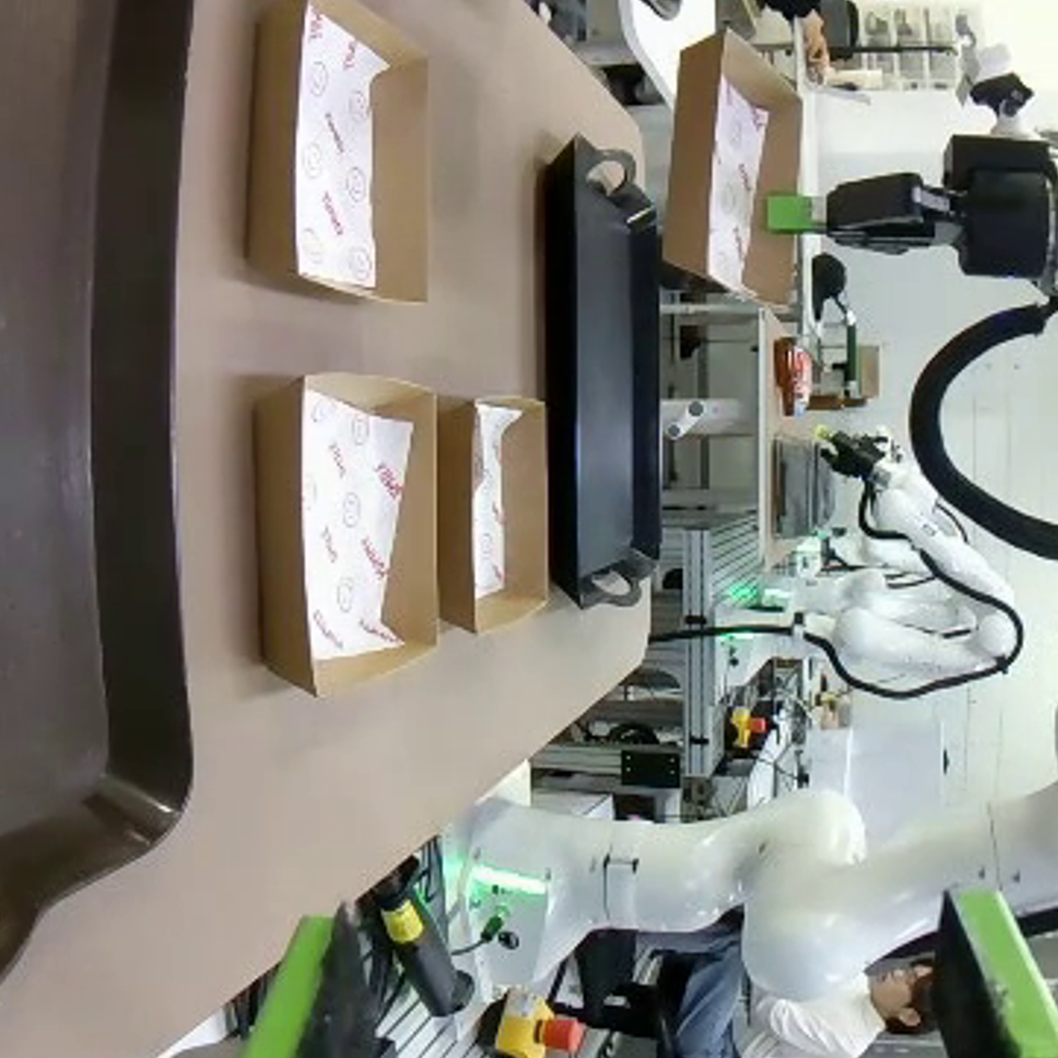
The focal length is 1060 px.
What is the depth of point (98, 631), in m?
0.354
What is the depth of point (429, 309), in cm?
62.0
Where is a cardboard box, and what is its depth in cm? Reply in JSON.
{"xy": [719, 63], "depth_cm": 54.5}
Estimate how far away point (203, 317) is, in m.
0.412
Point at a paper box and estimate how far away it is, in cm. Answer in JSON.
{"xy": [303, 490], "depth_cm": 45.6}
